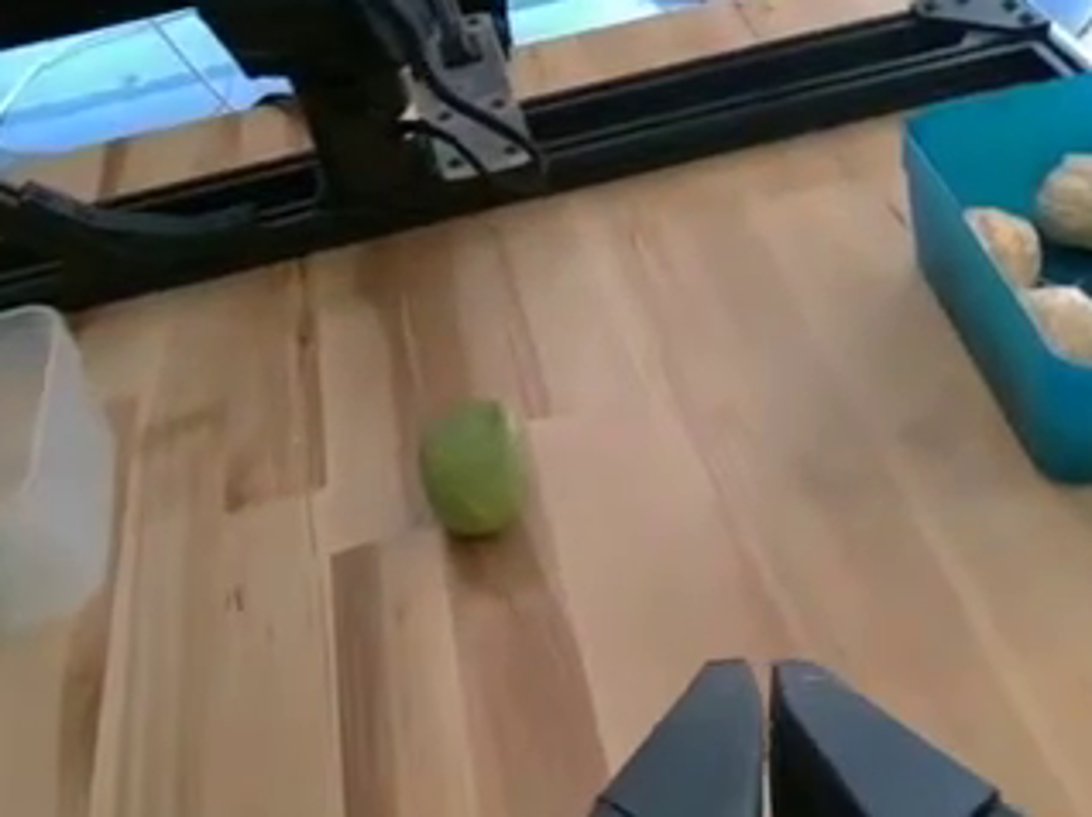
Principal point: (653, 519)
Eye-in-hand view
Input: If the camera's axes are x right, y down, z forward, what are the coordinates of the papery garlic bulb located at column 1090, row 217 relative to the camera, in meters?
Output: 0.185, -0.132, 0.493
